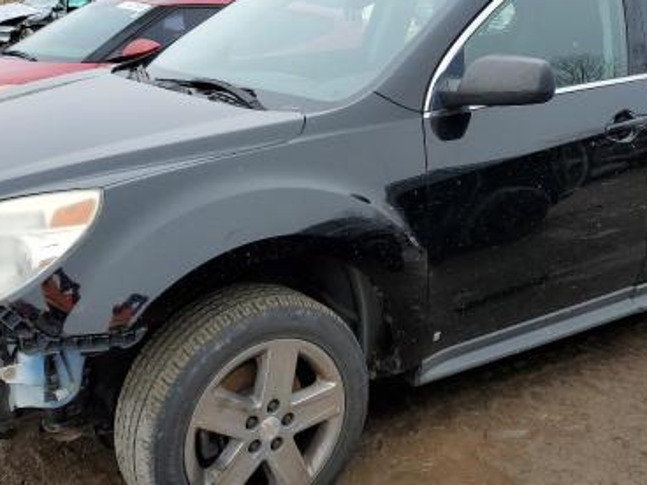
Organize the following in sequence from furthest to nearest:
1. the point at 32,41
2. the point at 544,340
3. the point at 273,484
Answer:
1. the point at 32,41
2. the point at 544,340
3. the point at 273,484

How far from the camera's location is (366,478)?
308 cm

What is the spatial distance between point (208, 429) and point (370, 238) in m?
0.75

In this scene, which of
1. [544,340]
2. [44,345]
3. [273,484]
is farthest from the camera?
[544,340]

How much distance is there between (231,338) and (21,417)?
635 mm

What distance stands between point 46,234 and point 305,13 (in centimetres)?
164

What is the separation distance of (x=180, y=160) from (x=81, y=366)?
63 centimetres

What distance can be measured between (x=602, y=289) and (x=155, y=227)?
6.26 ft

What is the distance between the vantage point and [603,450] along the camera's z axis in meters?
3.24

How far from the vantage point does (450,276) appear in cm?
303

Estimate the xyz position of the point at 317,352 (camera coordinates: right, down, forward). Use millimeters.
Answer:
(-18, 332, 2742)

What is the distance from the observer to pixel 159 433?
98.1 inches

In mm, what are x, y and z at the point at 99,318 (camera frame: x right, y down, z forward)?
(-581, 198, 2367)

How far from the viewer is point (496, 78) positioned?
283 centimetres

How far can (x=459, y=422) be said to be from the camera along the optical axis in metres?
3.45

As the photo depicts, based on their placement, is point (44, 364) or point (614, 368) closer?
point (44, 364)

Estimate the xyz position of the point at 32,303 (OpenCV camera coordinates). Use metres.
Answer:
(-0.74, 0.15, 2.33)

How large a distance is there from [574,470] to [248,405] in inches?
47.9

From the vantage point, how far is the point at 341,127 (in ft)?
9.24

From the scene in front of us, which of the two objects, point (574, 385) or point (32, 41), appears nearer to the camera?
point (574, 385)

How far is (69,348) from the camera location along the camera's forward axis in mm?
2390

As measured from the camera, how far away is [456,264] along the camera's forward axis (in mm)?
3025

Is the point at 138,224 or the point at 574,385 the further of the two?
the point at 574,385
